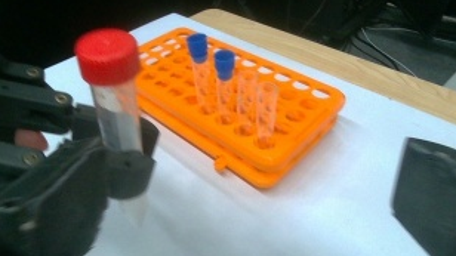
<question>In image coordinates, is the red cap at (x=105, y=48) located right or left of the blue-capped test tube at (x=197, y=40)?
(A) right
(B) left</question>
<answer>B</answer>
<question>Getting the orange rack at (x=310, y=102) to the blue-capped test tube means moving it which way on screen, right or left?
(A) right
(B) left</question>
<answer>B</answer>
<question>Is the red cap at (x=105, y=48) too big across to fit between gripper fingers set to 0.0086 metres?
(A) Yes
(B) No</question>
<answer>A</answer>
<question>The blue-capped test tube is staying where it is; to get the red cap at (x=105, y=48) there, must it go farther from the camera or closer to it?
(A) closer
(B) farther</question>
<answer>B</answer>
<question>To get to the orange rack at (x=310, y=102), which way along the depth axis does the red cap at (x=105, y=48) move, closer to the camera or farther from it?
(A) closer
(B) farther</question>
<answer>B</answer>
